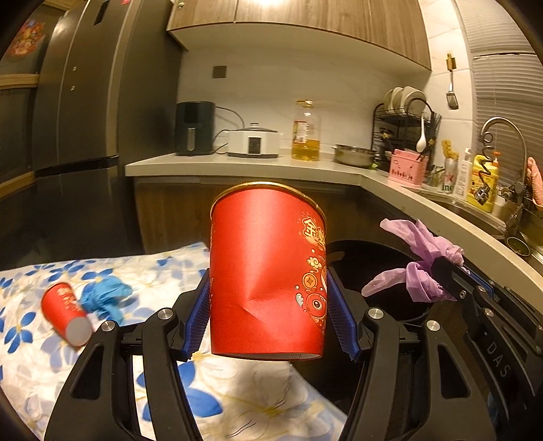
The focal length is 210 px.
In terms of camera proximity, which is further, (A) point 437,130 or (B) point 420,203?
(A) point 437,130

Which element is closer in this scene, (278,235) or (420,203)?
(278,235)

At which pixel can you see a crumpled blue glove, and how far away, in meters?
(105,299), 0.228 meters

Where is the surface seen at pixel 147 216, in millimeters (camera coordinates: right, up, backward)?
(-542, 24, -818)

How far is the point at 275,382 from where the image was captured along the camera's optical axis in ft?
0.65

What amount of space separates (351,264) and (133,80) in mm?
1045

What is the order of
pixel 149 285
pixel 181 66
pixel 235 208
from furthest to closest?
1. pixel 181 66
2. pixel 149 285
3. pixel 235 208

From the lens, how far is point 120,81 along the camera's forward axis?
52.1 centimetres

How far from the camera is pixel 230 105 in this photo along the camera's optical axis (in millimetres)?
1138

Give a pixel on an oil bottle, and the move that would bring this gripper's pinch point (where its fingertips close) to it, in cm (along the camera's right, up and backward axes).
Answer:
[306,131], offset (19.1, 51.1, -88.6)

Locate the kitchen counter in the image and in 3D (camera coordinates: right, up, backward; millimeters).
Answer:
[238,166], at (-117, 202, -744)

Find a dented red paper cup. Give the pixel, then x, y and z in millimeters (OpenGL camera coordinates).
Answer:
[266, 271], at (-1, -20, -84)

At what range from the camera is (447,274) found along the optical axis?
101mm

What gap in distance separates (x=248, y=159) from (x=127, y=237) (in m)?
0.65

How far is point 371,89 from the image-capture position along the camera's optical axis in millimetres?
1106

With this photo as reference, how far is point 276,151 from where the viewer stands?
1031mm

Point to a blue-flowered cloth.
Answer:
(41,326)

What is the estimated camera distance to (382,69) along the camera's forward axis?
1005mm

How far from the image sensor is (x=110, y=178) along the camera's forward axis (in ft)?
2.06

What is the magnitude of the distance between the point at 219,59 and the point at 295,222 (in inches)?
56.00

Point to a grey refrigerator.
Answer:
(85, 102)

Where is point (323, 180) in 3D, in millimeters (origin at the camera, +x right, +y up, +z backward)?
(203, 157, -771)

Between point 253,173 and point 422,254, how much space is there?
2.250ft
